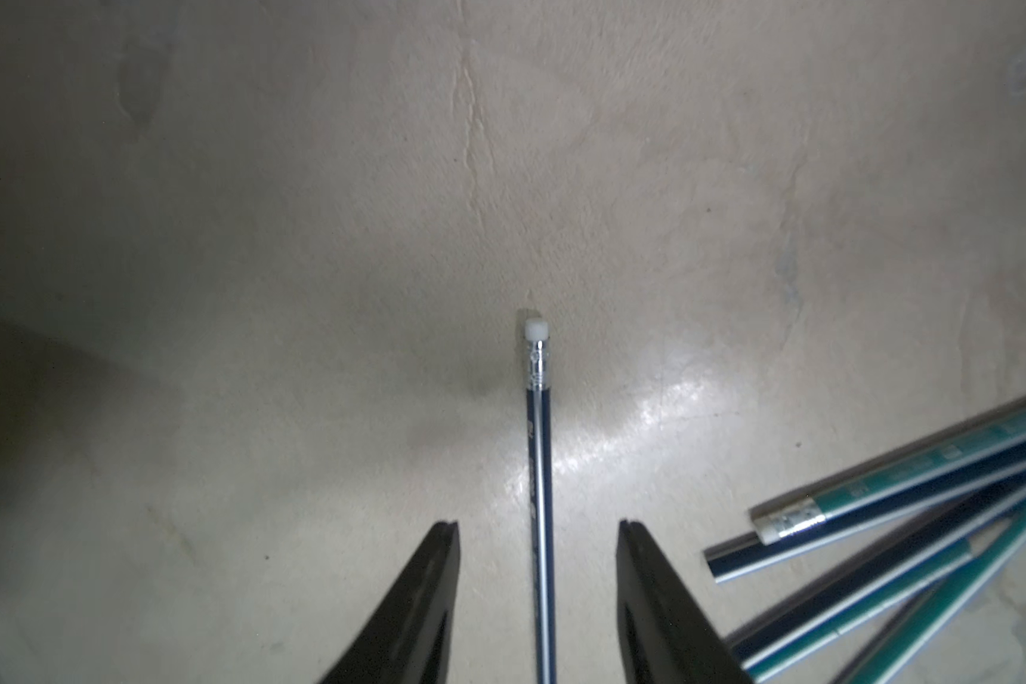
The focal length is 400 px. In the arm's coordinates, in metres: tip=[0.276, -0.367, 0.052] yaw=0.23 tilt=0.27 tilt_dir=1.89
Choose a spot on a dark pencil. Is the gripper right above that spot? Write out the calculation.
Dark pencil: pixel (540, 440)
Spot straight below the gripper: (549, 470)
Error right in the picture ≈ -0.003 m
Error up in the picture ≈ 0.010 m
Picture right, in the arm's axes = (cos(yaw), sin(yaw)) = (cos(0.23), sin(0.23)) = (0.974, 0.228)
Picture up, in the arm's axes = (-sin(yaw), cos(yaw)) = (-0.228, 0.974)
Move = error right × picture right + error up × picture up = -0.003 × (0.974, 0.228) + 0.010 × (-0.228, 0.974) = (-0.005, 0.009) m
New position = tip + move = (0.276, -0.367) + (-0.005, 0.009) = (0.271, -0.358) m
Length of the move = √((-0.005)² + 0.009²) = 0.010 m
Lined up (within 0.02 m)? 0.010 < 0.02, so yes
